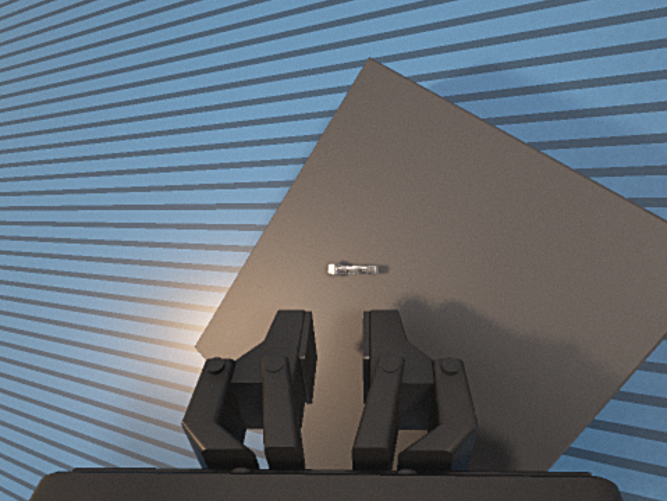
Could you tell me how far apart the spot at pixel <531, 423> and the box near <463, 273> really are? Roughly is fine.

5 centimeters

How distant is the spot at pixel <556, 213> from the bolt near <339, 269>? Roughly is fine.

7 centimeters

Can you tell if the bolt near <339, 269> is closer to the camera than the spot at pixel <531, 423>? Write 1 for yes and 0 for no.

0

Distance of the spot at pixel <556, 213> from the lens? Roughly is fine.

13 centimeters

Work out how far the spot at pixel <99, 224> is from the spot at pixel <320, 348>. Roughly is fine.

20 centimeters

Estimate depth: the box near <463, 273>. Roughly is fine.

14 centimeters

